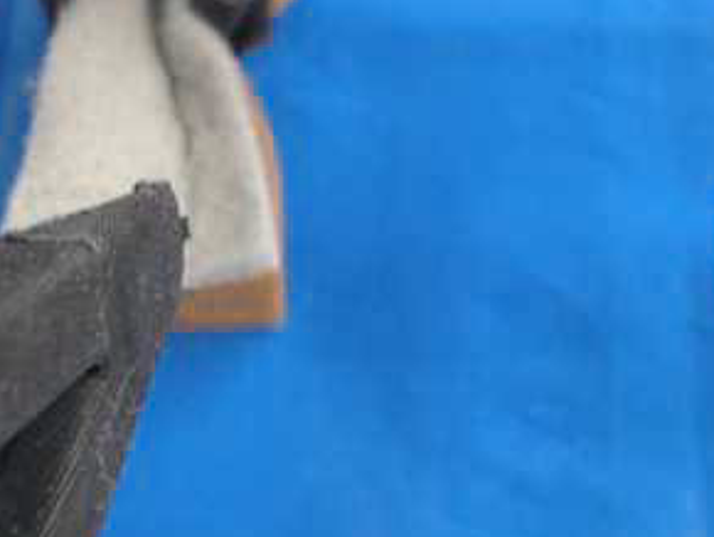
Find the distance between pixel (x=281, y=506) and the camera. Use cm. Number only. 31.0
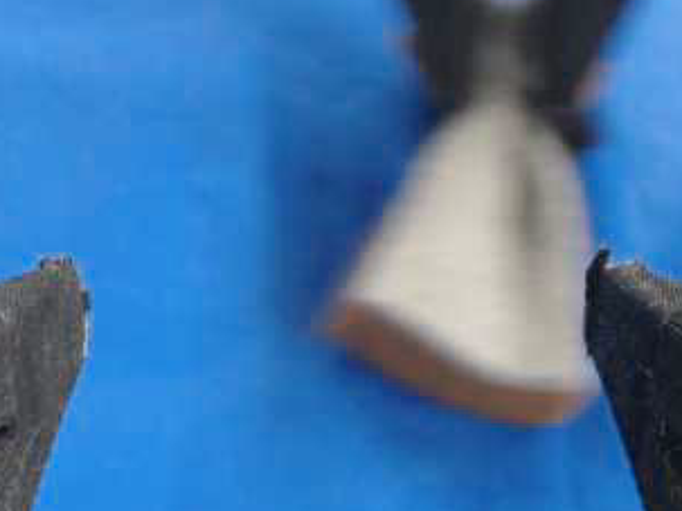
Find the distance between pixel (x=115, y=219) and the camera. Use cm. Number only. 33.9
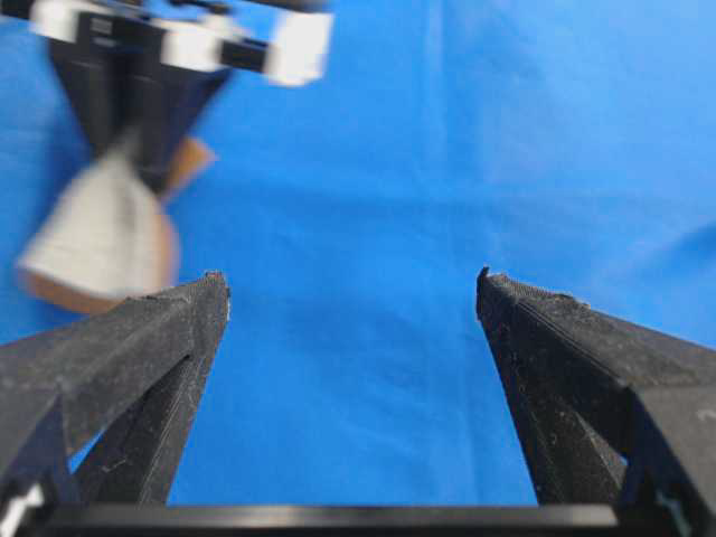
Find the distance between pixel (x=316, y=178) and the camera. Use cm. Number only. 36.3
